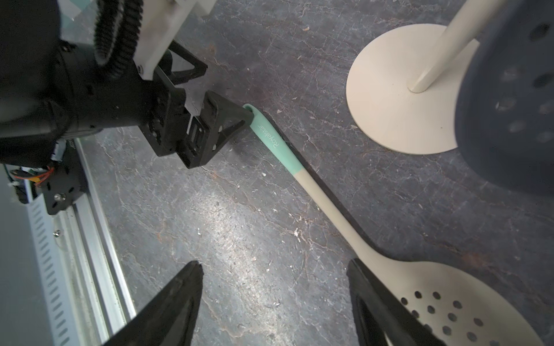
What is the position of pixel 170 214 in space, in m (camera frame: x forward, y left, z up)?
(0.253, 0.134, -0.057)

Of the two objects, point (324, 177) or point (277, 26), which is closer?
point (324, 177)

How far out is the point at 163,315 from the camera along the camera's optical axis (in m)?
0.07

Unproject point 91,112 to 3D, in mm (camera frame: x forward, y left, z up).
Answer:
(139, 130, 36)

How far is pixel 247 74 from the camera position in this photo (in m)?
0.27

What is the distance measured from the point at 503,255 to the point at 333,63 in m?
0.24

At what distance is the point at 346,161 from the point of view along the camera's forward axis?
0.21 m

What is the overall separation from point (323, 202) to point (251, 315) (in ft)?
0.44

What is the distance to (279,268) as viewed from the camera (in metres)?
0.21

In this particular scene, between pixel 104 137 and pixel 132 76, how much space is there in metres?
0.23

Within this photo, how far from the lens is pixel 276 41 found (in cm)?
26.8

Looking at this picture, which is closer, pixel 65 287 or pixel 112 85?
pixel 112 85

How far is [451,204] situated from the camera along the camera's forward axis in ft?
0.60

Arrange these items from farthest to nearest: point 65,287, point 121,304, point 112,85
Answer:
1. point 65,287
2. point 121,304
3. point 112,85

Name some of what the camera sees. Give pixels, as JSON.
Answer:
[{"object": "dark perforated utensil", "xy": [509, 104]}]

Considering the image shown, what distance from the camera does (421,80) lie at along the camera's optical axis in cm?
19.1

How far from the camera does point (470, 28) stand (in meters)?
0.13
